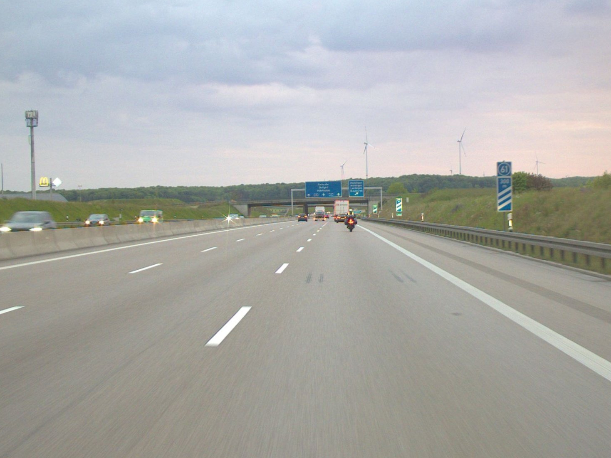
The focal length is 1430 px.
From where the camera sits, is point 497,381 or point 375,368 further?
point 375,368

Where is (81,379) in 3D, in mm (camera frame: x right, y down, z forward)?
(-1939, 1297, 12393)

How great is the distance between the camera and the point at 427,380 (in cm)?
1244

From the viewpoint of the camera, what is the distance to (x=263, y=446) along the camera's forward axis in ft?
29.6

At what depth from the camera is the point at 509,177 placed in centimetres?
6155

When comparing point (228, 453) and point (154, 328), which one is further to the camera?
point (154, 328)

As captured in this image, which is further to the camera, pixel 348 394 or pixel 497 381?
pixel 497 381

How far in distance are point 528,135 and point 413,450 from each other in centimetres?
5405

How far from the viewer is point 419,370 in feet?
43.2

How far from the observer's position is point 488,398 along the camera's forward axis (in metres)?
11.2

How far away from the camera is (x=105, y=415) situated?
10.3 meters

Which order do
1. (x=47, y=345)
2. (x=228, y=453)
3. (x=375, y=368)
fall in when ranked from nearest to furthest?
(x=228, y=453) → (x=375, y=368) → (x=47, y=345)

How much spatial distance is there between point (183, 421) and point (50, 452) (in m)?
1.38

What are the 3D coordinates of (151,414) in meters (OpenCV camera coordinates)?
(-1.12, 1.34, 10.39)

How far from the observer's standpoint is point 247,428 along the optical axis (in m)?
9.67

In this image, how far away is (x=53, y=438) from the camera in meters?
9.34

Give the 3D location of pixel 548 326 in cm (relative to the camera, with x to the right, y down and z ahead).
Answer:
(307, 123, 1790)

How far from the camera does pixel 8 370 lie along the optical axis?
1311cm

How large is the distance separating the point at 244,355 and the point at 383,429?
4.93 metres

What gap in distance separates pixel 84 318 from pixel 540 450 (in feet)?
37.0

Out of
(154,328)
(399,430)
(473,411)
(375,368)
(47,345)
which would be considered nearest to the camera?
(399,430)

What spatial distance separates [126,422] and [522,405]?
118 inches

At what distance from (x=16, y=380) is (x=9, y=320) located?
652 cm
